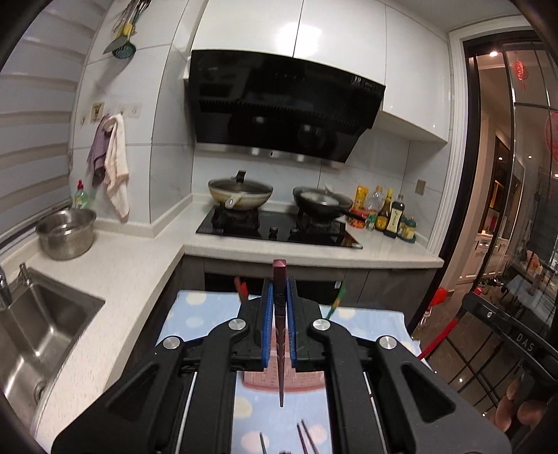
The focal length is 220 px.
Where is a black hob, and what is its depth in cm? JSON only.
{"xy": [254, 224], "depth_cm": 103.1}
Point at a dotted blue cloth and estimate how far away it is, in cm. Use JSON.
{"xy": [194, 313], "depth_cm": 51.0}
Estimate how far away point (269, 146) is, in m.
1.15
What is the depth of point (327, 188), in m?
1.04
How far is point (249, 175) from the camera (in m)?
1.28
